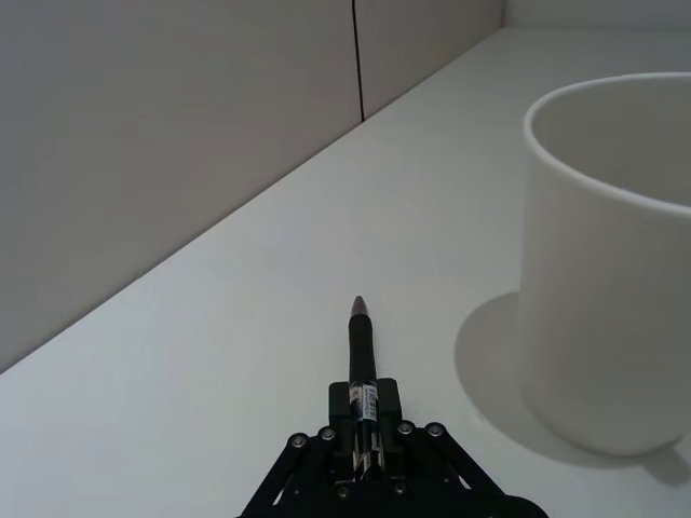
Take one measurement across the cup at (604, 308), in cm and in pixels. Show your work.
Real size: about 12.8 cm
Endpoints: (604, 79), (604, 451)
Size in the image = 451 - 79 = 372 px
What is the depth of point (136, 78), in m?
0.235
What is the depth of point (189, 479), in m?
0.166
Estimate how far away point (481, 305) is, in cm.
22.2
